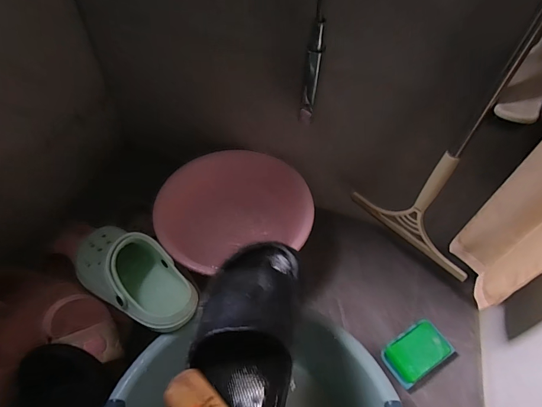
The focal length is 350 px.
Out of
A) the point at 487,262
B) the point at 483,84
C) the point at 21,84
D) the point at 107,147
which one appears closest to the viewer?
the point at 483,84

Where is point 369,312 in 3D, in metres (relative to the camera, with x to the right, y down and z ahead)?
(0.193, 0.213, 0.683)

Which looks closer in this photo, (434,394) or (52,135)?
(434,394)

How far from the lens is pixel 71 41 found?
0.687 meters

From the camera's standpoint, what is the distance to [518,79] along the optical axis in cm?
44.1

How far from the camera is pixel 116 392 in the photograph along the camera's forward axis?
44.0 centimetres

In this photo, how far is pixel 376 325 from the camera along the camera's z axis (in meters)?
0.659

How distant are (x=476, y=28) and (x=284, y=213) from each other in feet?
1.583

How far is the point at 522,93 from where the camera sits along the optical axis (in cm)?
44.5

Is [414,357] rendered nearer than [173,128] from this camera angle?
Yes

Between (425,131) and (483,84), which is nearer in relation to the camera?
(483,84)

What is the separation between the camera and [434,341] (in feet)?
2.033

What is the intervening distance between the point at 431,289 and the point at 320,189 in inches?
12.21

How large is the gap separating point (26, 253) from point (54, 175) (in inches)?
6.69

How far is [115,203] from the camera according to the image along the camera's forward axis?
2.870 feet

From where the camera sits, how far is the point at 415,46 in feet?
1.649

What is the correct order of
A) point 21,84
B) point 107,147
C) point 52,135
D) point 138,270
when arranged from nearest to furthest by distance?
point 138,270, point 21,84, point 52,135, point 107,147

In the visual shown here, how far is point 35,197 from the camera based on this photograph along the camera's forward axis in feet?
2.350

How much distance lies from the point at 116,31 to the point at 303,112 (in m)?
0.429

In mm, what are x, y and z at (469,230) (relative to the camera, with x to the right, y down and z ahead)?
(295, 40, 517)

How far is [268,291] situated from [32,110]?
60.9 centimetres

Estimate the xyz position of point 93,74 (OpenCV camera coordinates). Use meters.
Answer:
(-0.381, -0.278, 0.748)

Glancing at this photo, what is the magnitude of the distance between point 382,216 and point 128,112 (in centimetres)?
61.6
